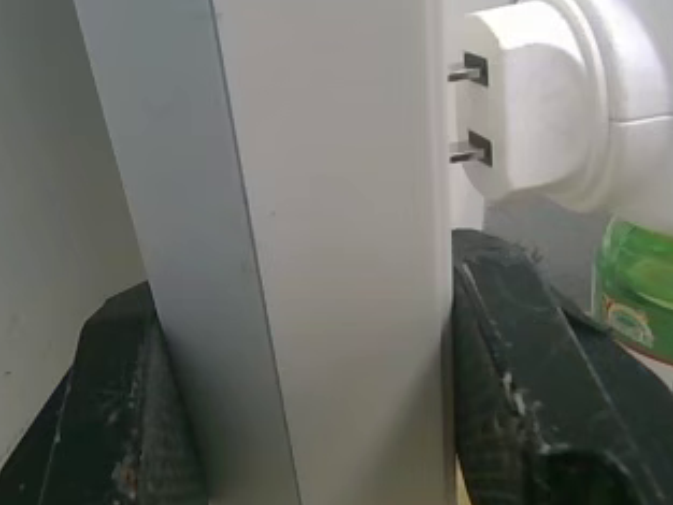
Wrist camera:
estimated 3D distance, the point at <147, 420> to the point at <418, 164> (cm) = 3.1
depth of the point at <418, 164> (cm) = 7.2
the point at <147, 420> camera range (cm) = 7.0
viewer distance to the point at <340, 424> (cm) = 8.1
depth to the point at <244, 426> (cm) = 8.2
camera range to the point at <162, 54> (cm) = 6.6
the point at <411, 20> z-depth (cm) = 6.7
